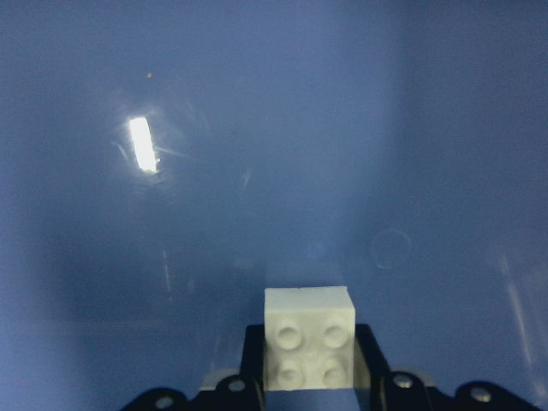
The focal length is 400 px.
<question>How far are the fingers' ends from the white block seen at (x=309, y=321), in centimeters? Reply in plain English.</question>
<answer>The distance from the fingertips to the white block seen at (x=309, y=321) is 2.6 cm.</answer>
